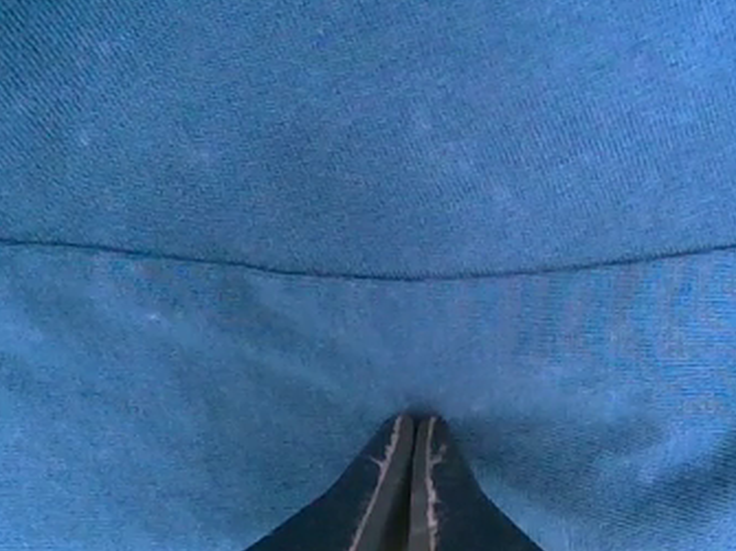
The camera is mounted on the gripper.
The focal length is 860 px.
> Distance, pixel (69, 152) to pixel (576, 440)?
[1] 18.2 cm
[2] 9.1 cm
[2] 9.1 cm
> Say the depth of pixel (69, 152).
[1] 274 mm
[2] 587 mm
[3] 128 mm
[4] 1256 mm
[3] 128 mm
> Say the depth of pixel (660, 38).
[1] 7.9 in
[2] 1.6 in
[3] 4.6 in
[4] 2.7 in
[3] 4.6 in
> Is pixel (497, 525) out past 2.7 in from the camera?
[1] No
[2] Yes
[2] Yes
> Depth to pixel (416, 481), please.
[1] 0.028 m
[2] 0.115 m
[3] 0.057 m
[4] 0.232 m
[2] 0.115 m
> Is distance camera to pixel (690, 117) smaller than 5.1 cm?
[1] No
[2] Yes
[1] No
